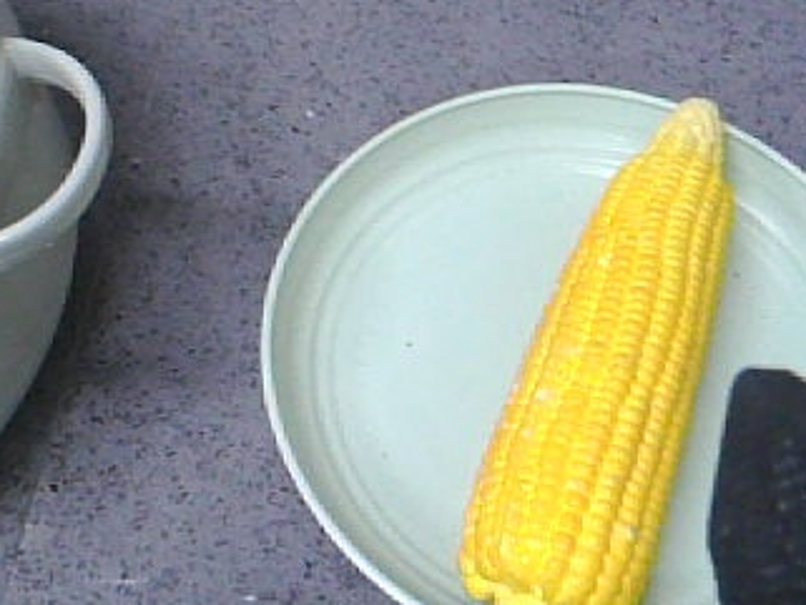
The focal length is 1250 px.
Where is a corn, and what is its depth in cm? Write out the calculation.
Location: (576, 478)
Edges: (531, 348), (694, 388)
Apparent size = √((694 - 531)² + (388 - 348)²) = 168 px
Real size ≈ 4.6 cm
Distance = focal length × real size / apparent size = 1250 × 4.6 / 168 = 34.2 cm
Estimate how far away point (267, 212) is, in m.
0.44
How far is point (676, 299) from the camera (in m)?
0.36
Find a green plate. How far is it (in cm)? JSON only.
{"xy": [420, 264], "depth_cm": 41.7}
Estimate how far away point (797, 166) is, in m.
0.41
